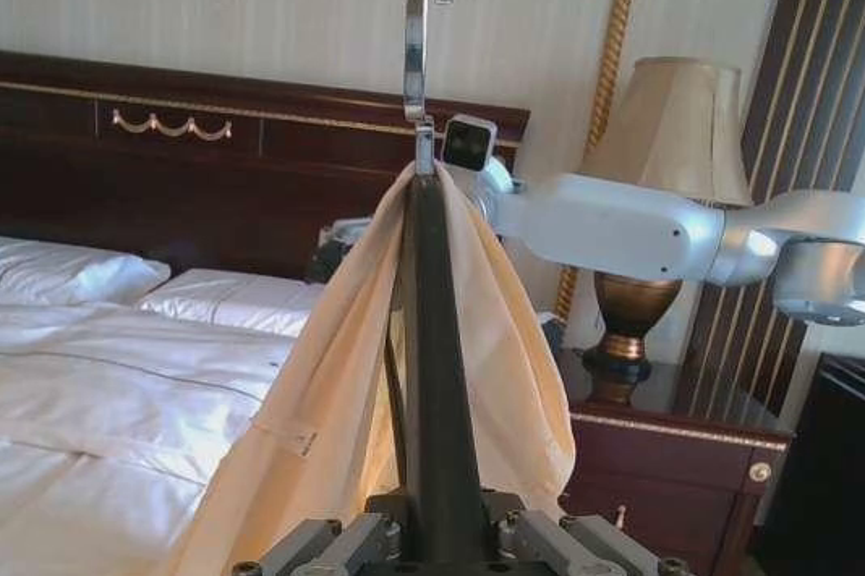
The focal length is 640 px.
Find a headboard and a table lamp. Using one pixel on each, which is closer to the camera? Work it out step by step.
Headboard: pixel (4, 143), depth ≈ 184.4 cm
Table lamp: pixel (673, 130), depth ≈ 139.1 cm
Compare the depths: 139.1 < 184.4
Answer: table lamp
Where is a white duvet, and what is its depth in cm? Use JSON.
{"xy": [57, 437], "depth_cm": 86.2}
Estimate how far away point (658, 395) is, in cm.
151.9
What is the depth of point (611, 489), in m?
1.426
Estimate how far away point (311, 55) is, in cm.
173.8
